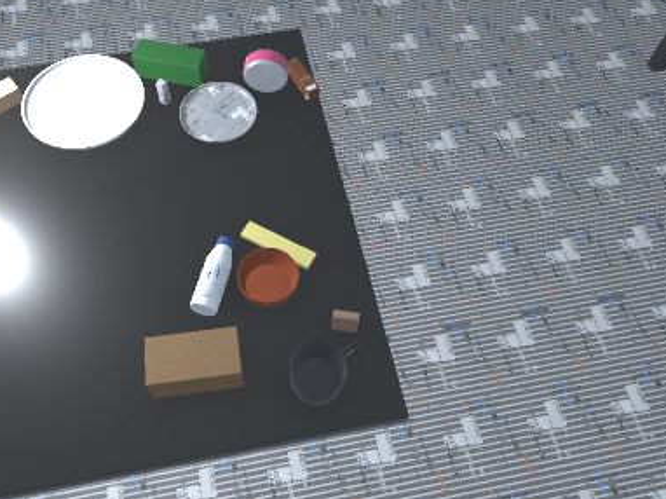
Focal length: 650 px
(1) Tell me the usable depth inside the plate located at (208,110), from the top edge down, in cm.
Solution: about 1.2 cm
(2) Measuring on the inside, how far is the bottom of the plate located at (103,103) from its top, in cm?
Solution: about 1.8 cm
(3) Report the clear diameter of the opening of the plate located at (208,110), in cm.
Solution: about 14.4 cm
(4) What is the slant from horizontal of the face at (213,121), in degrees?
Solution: about 0°
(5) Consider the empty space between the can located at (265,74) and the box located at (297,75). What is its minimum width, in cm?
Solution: about 1.2 cm
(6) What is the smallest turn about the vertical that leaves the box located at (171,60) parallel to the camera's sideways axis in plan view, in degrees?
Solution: about 11°
